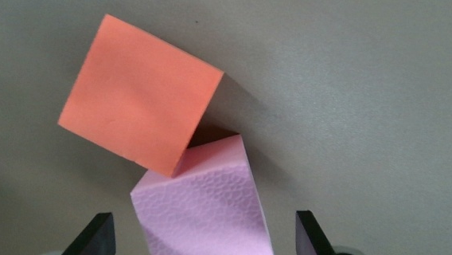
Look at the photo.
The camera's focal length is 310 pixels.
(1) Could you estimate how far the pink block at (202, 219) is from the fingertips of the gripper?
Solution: 0.017 m
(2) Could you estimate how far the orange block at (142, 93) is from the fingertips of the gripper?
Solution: 0.073 m
